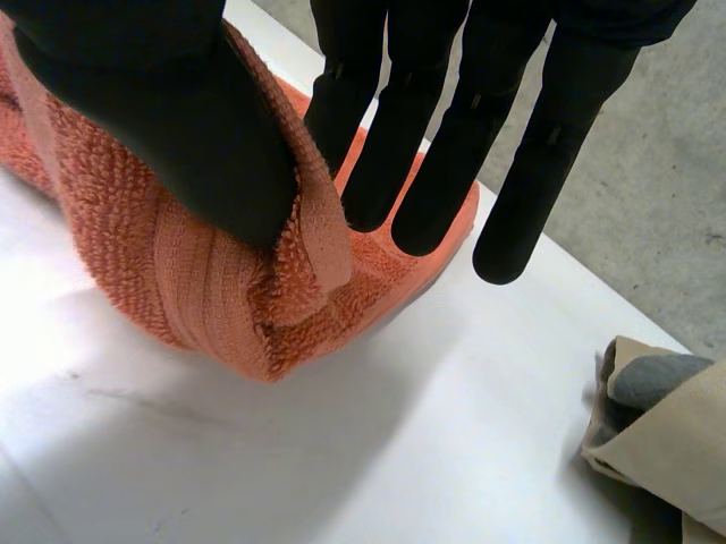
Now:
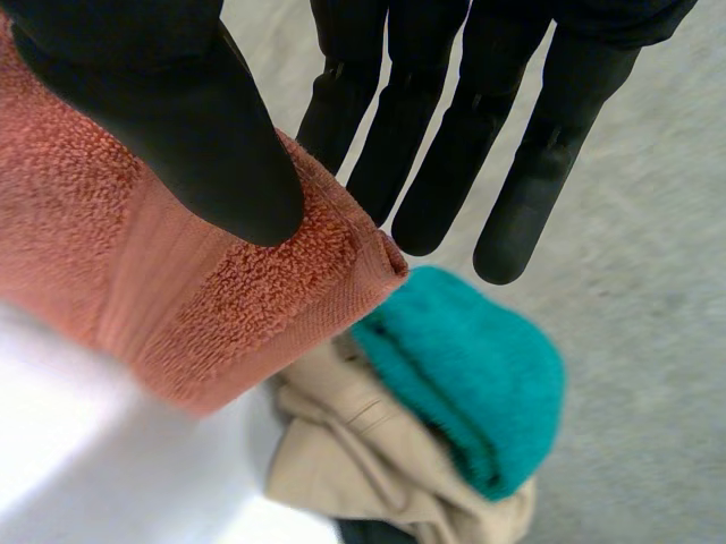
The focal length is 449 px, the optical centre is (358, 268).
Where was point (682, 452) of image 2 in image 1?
out of view
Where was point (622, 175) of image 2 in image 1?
out of view
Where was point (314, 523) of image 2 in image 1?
out of view
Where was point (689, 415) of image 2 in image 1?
out of view
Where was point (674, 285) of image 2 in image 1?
out of view
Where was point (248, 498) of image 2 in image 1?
out of view
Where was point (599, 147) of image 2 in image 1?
out of view
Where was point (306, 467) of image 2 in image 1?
out of view
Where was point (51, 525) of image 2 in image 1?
out of view
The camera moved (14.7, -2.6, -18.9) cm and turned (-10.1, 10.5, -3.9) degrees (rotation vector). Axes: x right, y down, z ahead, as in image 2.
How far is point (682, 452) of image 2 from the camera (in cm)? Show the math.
In image 1: out of view, so can't triangulate
Depth by eye ≈ 64.0 cm
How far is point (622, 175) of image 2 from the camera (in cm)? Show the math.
In image 1: out of view, so can't triangulate
Depth by eye ≈ 56.1 cm
